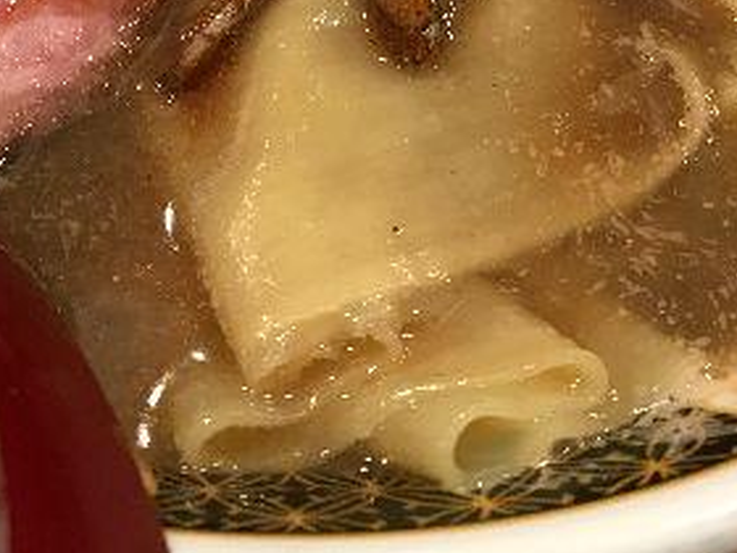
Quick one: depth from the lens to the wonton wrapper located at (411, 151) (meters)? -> 0.239m
